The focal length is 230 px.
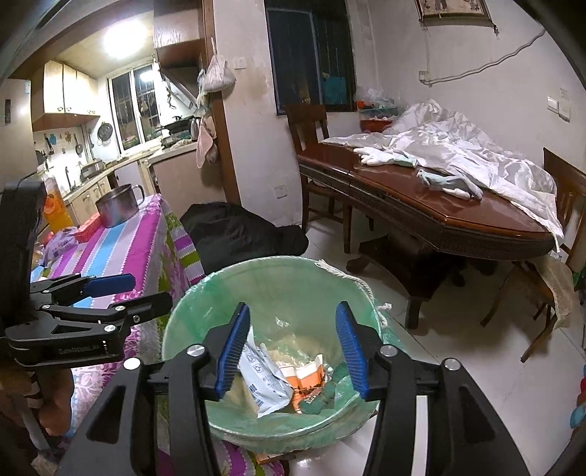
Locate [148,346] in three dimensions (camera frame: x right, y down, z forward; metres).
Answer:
(-0.193, 0.129, 0.238)

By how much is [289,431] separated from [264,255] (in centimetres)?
123.9

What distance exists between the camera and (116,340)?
0.085 meters

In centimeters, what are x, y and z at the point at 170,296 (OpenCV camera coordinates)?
(-9.3, 3.6, 15.3)

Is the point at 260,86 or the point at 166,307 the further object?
the point at 260,86

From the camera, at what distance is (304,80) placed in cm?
135.3

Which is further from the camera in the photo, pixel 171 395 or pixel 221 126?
pixel 221 126

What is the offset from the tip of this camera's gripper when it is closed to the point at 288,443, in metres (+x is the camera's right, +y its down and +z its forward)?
(-0.004, 0.126, 0.007)

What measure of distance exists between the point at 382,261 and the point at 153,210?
1039 millimetres

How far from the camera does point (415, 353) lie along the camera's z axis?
0.826 meters

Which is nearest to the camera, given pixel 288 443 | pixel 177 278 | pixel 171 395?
pixel 171 395

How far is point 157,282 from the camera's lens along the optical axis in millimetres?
384

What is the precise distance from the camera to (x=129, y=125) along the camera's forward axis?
7.864 ft

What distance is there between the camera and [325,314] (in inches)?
12.78

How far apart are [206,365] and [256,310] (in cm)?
29.0

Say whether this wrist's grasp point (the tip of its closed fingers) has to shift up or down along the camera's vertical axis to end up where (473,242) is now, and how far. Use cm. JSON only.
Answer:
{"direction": "up", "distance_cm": 5.1}

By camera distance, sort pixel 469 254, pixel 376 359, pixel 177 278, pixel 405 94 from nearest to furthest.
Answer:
pixel 376 359 < pixel 469 254 < pixel 177 278 < pixel 405 94

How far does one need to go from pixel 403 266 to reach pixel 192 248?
3.177ft

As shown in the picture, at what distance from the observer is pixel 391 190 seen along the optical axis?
1.474 feet

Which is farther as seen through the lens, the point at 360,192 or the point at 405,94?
the point at 405,94

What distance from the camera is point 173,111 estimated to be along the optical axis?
257.6 cm

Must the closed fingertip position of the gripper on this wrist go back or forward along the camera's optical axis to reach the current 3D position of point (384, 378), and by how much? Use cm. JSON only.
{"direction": "back", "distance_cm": 6.5}

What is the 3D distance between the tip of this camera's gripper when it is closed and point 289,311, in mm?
239

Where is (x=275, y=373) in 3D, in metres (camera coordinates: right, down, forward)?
(-0.022, 0.171, 0.279)

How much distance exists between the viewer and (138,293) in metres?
0.289

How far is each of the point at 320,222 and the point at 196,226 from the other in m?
0.997

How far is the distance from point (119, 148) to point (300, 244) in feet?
10.616
